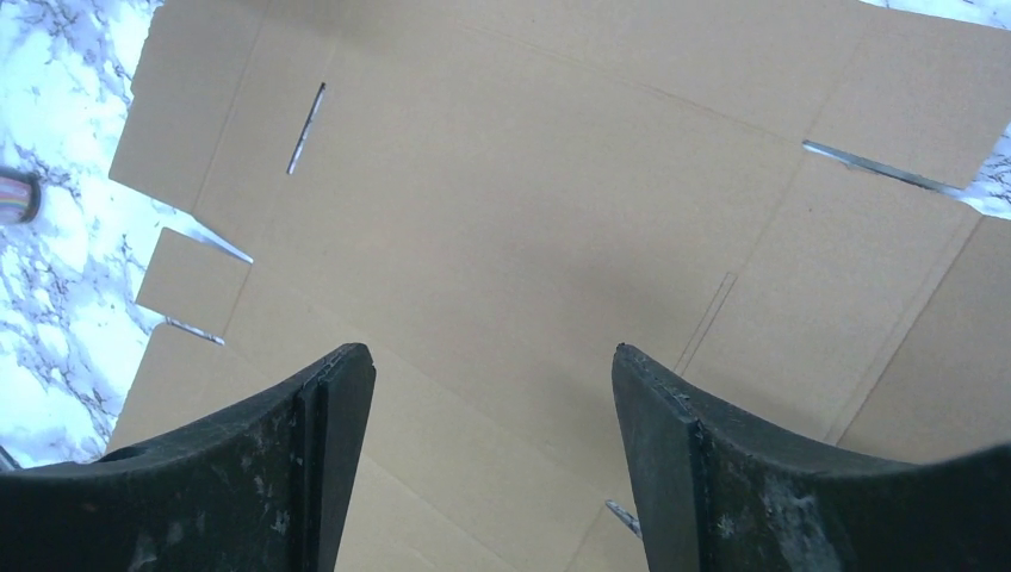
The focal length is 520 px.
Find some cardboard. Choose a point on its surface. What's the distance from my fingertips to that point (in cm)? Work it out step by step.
Where the fingertips would meet: pixel (490, 354), depth ≈ 14.9 cm
Cardboard: pixel (556, 197), depth ≈ 26.0 cm
Ahead = object depth - fingertip depth = 26.0 - 14.9 = 11.1 cm
Right of the fingertips ≈ 2.9 cm
Down from the fingertips ≈ -6.5 cm
Total distance = √(ahead² + right² + down²) = √(11.1² + 2.9² + (-6.5)²) = 13.2 cm
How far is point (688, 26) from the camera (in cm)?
24.0
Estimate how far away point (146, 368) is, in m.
0.37
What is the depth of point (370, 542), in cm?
29.3
